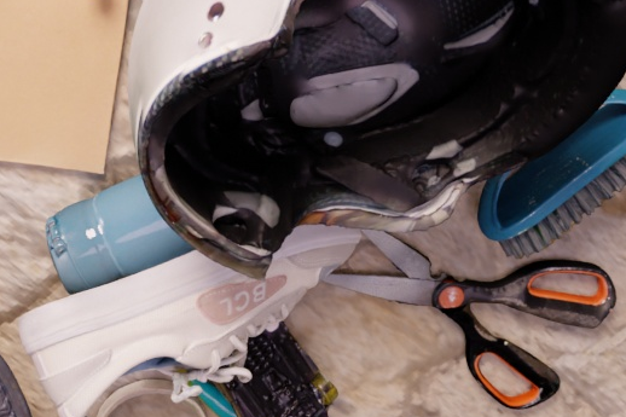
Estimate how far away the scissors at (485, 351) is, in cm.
81.5
